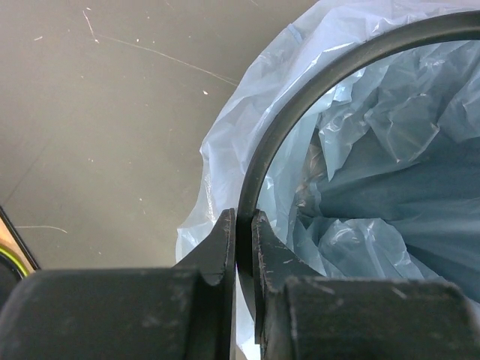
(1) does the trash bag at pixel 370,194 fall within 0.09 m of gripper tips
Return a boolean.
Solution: false
